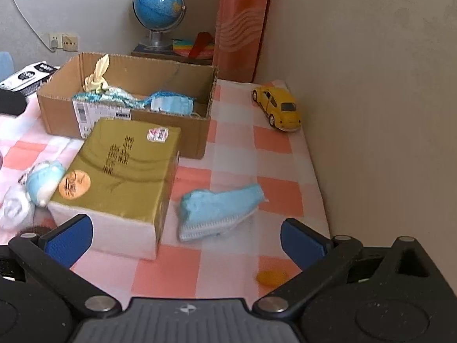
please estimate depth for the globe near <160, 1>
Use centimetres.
approx. 101 cm

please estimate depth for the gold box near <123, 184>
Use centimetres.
approx. 24 cm

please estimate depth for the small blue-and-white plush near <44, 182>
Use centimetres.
approx. 25 cm

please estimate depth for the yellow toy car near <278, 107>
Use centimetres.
approx. 43 cm

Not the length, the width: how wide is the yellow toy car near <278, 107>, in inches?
approx. 2 in

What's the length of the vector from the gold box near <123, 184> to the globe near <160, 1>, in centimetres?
approx. 97 cm

